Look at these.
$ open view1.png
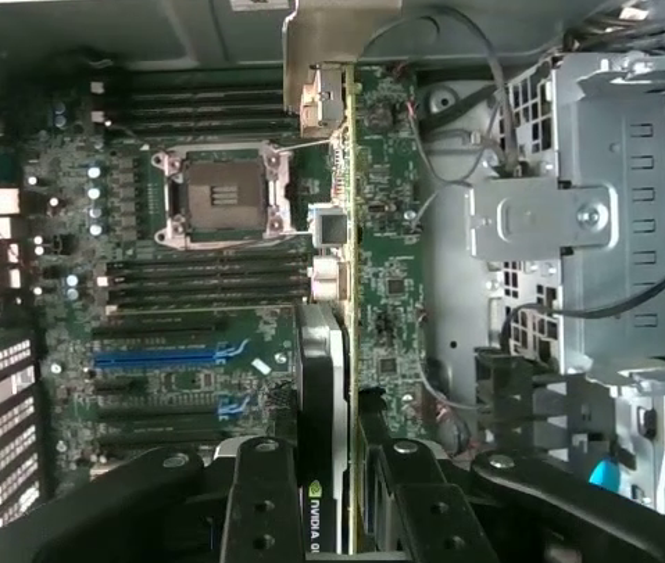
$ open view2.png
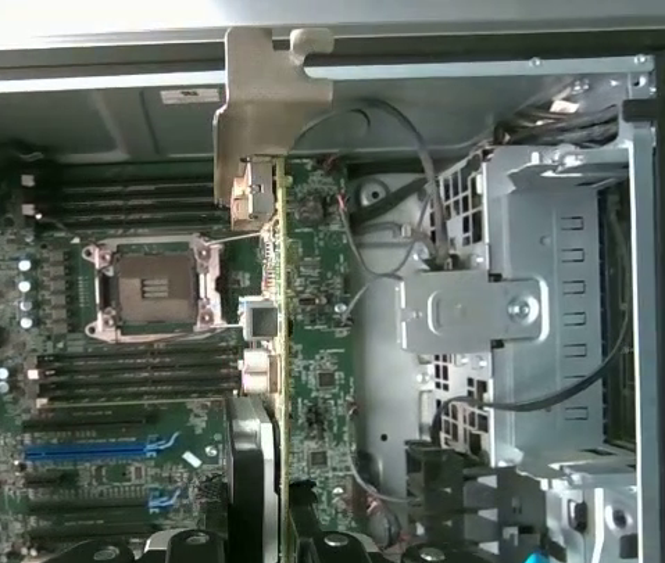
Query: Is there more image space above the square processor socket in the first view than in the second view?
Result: no
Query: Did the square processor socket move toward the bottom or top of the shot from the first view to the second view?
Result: bottom
